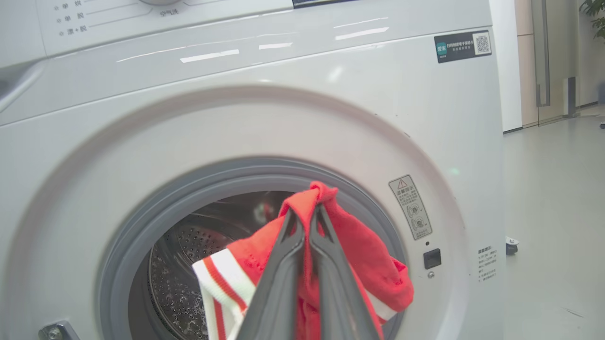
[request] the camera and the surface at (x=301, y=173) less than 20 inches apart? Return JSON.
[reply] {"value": true}
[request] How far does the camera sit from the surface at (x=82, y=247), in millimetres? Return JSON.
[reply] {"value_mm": 198}
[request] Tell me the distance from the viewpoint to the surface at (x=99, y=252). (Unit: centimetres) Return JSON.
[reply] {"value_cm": 20}
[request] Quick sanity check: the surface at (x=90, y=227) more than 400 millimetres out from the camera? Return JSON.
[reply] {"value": false}
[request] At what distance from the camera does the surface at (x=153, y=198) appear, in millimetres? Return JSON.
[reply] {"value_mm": 203}
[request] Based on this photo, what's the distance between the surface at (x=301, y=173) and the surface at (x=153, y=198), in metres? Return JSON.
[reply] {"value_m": 0.14}
